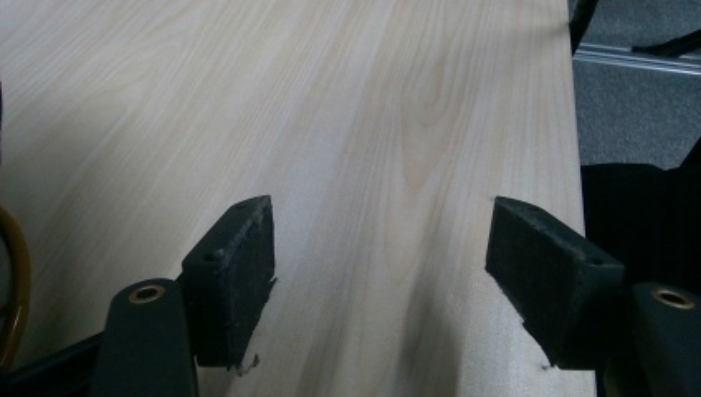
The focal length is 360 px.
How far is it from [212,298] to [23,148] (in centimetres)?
19.0

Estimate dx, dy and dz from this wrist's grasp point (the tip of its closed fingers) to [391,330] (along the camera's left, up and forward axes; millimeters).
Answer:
(-5, -39, 14)

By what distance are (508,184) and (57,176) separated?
0.702 ft

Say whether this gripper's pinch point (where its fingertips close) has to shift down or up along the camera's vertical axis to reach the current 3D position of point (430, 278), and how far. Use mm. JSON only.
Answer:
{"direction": "down", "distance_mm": 23}

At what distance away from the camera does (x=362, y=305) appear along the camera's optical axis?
133mm

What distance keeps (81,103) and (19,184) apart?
0.056 meters

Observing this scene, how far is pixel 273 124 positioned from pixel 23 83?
162 mm

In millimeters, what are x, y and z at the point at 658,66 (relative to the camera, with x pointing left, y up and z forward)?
(-1009, 432, 1167)

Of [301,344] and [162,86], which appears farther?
[162,86]

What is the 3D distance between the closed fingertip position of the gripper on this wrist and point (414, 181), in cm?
5.4

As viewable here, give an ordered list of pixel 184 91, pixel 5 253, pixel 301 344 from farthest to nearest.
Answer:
pixel 184 91 → pixel 5 253 → pixel 301 344

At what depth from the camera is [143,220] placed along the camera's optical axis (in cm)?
15.8

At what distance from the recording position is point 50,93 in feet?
0.680

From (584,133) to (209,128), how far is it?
1.149 m

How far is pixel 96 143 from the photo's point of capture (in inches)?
7.26

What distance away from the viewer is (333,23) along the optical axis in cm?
22.8

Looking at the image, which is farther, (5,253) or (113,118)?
(113,118)

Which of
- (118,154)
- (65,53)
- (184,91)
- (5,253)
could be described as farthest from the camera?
(65,53)

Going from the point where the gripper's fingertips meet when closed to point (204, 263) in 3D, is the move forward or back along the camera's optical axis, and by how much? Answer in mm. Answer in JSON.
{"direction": "back", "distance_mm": 45}

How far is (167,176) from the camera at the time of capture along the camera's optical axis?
0.561ft

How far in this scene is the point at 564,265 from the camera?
7.2 centimetres

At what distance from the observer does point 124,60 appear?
0.722ft

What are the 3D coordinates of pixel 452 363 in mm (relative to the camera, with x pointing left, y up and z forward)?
(-34, -56, 121)

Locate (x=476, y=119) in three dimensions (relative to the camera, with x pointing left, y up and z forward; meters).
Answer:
(-0.063, 0.039, 0.178)

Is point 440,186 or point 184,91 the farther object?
point 184,91

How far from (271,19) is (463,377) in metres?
0.230

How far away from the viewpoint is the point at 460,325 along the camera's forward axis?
0.127m
